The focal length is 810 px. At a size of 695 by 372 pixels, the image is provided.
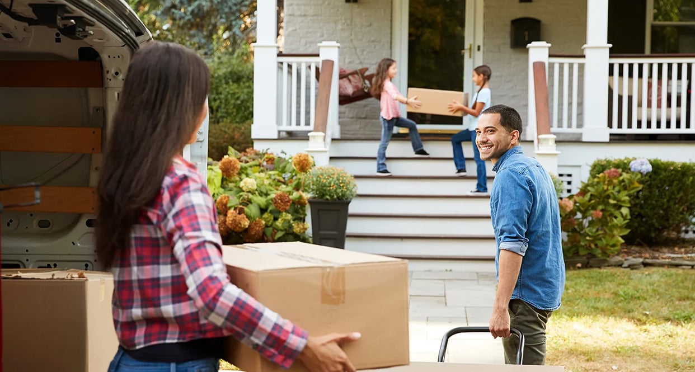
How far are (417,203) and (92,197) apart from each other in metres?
6.14

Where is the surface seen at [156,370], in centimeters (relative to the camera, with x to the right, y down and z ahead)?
(-45, 43, 189)

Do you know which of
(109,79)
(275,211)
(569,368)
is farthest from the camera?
(275,211)

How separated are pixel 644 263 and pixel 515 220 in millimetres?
6199

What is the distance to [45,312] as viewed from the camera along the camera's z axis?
2.75 metres

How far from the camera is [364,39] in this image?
12.1m

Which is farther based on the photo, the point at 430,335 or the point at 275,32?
the point at 275,32

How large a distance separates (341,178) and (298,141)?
1.95 meters

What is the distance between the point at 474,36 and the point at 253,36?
14.4 meters

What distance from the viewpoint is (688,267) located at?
866cm

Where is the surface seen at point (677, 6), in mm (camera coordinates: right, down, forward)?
(4900, -2655, 12039)

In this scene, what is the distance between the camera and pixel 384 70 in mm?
10172

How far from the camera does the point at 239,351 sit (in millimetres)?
2021

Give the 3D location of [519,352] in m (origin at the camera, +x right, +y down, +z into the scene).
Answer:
(0.64, 0.62, 3.02)

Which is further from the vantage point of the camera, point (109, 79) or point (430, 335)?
point (430, 335)

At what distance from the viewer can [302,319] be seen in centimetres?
197

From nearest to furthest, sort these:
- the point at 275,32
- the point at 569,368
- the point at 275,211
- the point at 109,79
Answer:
1. the point at 109,79
2. the point at 569,368
3. the point at 275,211
4. the point at 275,32

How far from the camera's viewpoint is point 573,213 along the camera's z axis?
865cm

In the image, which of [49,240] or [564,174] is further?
[564,174]

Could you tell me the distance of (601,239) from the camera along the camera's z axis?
8.57 m

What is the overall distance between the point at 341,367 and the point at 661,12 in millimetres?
11469

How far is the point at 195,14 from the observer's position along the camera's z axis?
21.9 metres

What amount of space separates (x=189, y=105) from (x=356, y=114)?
1026 cm
